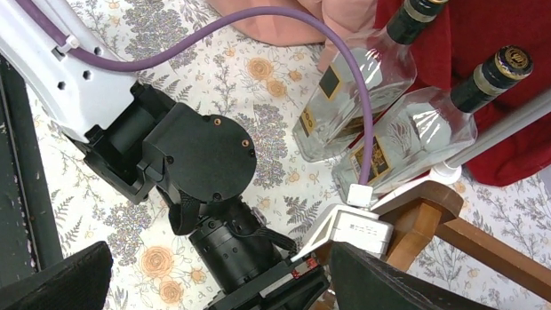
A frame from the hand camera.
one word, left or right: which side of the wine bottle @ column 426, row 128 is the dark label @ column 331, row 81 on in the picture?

Left.

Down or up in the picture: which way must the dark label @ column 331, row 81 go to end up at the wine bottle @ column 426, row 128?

Down.

